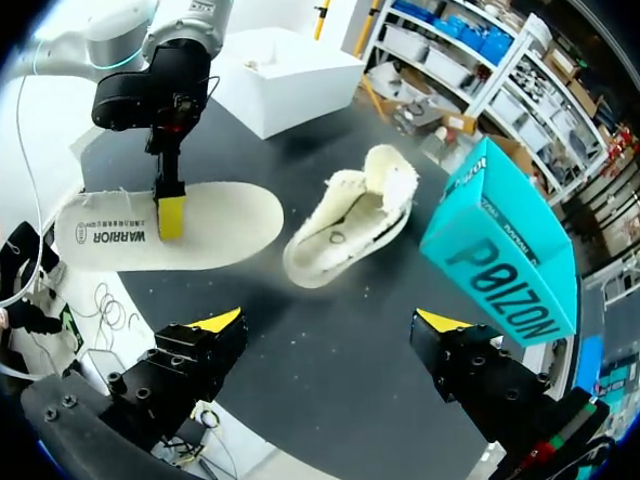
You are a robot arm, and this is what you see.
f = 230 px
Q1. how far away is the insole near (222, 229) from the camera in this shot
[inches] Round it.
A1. It's 8 inches away.

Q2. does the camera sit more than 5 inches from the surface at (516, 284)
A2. yes

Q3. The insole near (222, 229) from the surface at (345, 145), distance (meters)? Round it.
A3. approx 0.36 meters

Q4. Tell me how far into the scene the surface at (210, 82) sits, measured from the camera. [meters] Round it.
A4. Its depth is about 0.43 meters.

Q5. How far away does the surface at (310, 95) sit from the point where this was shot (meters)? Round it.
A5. I'd say 0.42 meters.

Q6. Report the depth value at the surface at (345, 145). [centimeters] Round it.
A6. 47 centimeters, roughly.

